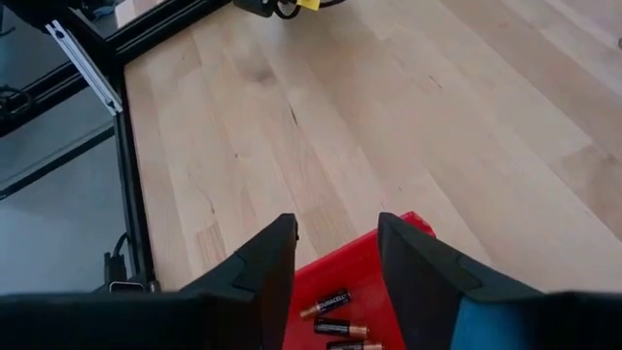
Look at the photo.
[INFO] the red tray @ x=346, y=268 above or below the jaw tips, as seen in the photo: Below.
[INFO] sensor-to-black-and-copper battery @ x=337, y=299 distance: 29 cm.
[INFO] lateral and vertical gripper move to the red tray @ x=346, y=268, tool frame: Right 2 cm / down 10 cm.
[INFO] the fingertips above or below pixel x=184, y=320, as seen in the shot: Above.
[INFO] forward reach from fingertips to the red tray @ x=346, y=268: 11 cm.
